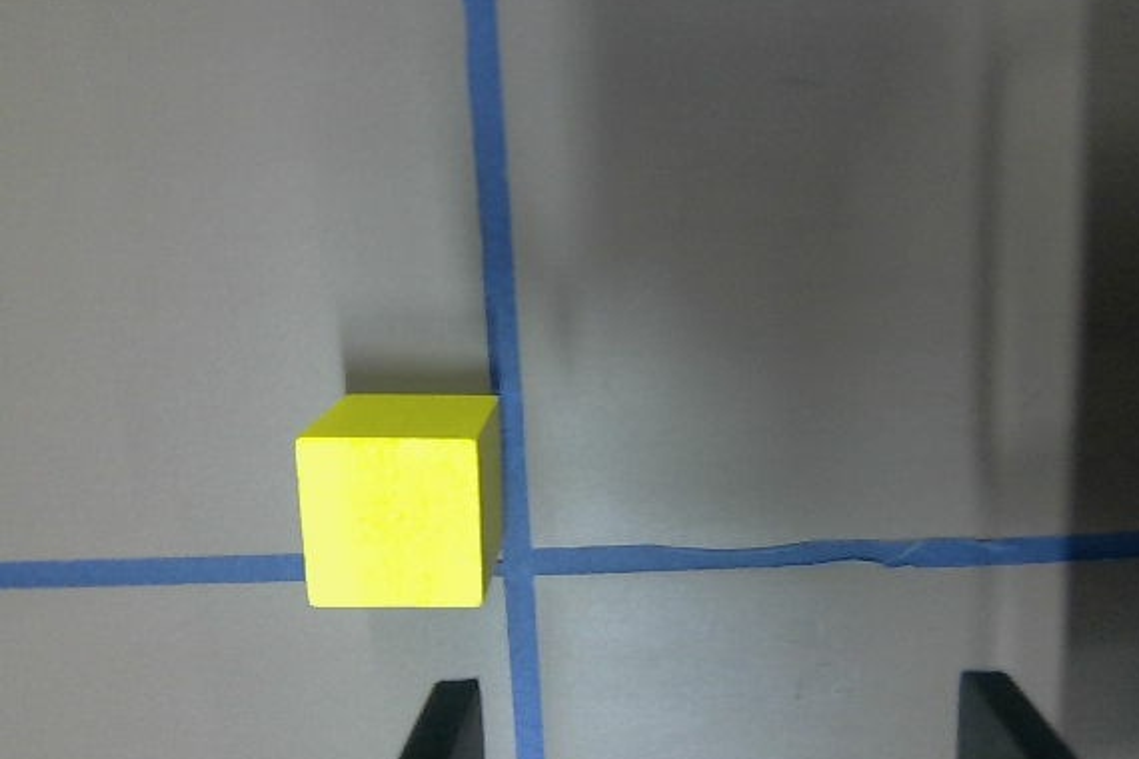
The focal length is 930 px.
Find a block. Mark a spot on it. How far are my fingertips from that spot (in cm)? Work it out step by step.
Where the fingertips would meet: pixel (716, 709), depth ≈ 16.0 cm
Block: pixel (396, 468), depth ≈ 25.7 cm
Forward = object depth − fingertip depth = 25.7 − 16.0 = 9.7 cm
Right of the fingertips ≈ -8.1 cm
Down from the fingertips ≈ -3.2 cm
Straight-line distance = √(forward² + right² + down²) = √(9.7² + (-8.1)² + (-3.2)²) = 13.0 cm
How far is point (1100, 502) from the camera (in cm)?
31.8
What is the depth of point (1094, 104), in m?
0.288
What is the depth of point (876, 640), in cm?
32.7
